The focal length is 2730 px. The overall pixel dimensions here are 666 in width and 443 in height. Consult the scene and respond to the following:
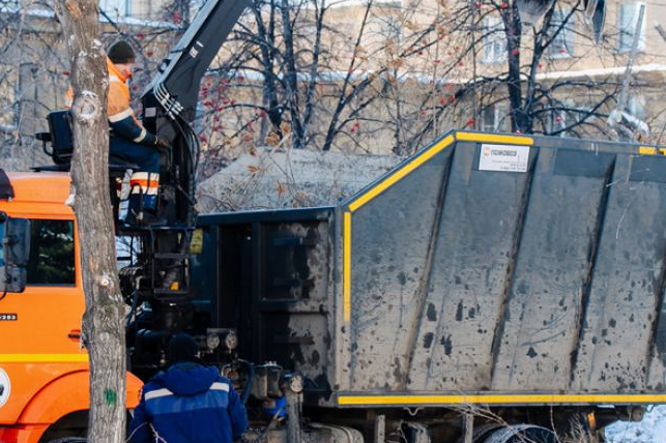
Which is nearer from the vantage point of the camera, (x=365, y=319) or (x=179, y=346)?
(x=179, y=346)

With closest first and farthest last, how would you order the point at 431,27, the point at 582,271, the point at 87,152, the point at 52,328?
the point at 87,152, the point at 52,328, the point at 582,271, the point at 431,27

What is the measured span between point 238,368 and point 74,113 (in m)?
5.92

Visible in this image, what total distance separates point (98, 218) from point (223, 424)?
1717mm

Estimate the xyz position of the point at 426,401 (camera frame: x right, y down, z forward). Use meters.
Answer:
(0.62, 1.19, 18.16)

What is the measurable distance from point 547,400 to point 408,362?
4.77 feet

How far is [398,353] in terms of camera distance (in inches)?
709

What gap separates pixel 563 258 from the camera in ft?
63.3

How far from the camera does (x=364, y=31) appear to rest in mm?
37523

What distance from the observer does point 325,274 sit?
697 inches

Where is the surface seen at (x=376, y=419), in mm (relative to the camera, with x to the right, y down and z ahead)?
(292, 1332, 18327)

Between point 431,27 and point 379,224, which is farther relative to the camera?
point 431,27

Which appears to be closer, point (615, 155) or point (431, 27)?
point (615, 155)

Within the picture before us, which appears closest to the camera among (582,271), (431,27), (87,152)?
(87,152)

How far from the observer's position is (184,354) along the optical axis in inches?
566

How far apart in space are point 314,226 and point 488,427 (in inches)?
91.2

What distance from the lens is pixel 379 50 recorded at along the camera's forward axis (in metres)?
32.0

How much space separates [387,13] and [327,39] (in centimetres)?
388

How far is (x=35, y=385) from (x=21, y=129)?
18.5 meters

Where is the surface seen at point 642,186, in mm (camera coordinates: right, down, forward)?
(2265, -254, 19995)

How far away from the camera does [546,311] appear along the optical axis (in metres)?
19.1

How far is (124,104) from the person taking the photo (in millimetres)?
17387

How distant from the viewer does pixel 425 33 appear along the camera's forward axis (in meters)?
32.0
